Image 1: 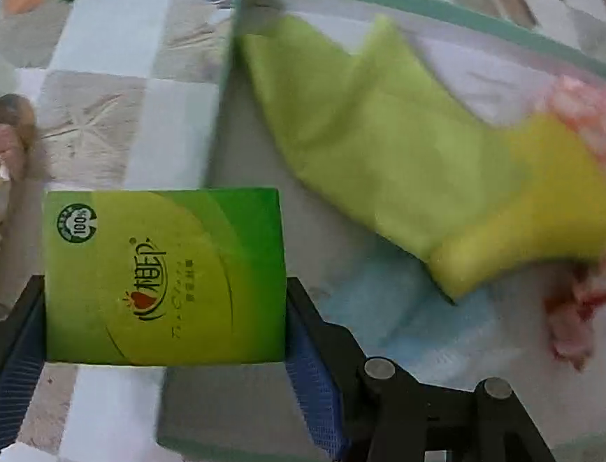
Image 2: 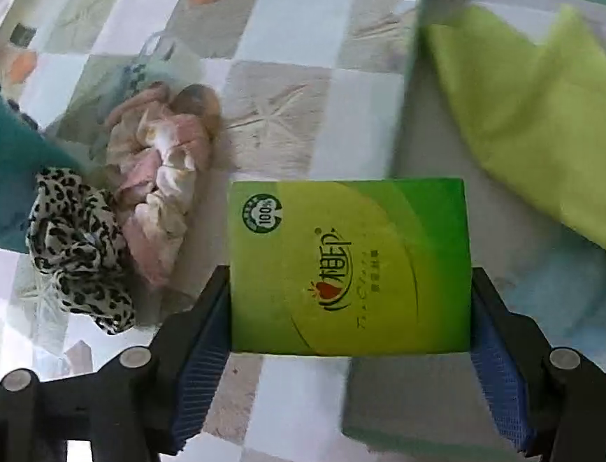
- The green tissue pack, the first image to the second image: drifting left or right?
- right
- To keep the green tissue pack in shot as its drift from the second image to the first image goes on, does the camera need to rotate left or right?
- left
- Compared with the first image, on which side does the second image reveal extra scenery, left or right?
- left
